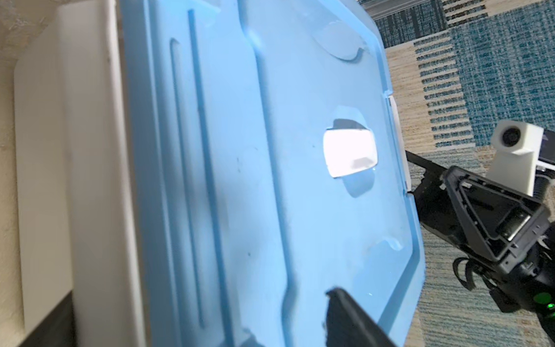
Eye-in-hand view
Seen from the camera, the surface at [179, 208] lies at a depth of 8 centimetres.
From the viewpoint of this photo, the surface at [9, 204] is 19 centimetres away.
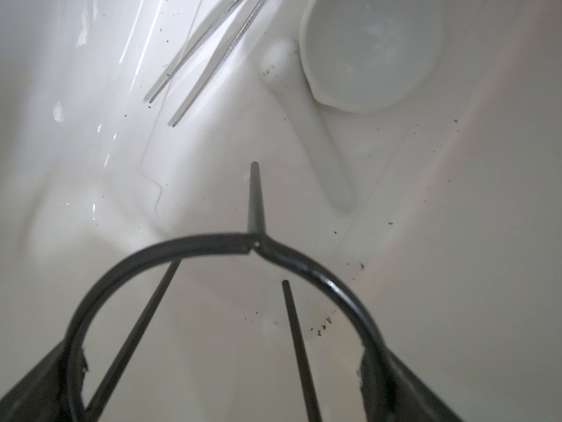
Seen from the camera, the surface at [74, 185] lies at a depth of 17 centimetres.
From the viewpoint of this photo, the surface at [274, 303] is 21 centimetres away.
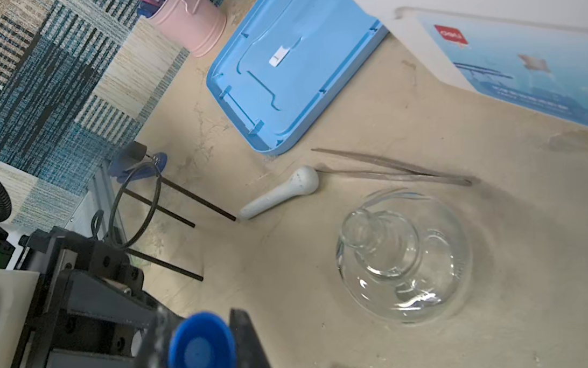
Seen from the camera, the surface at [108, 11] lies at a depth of 61 centimetres.
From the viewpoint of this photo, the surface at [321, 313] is 32 centimetres away.
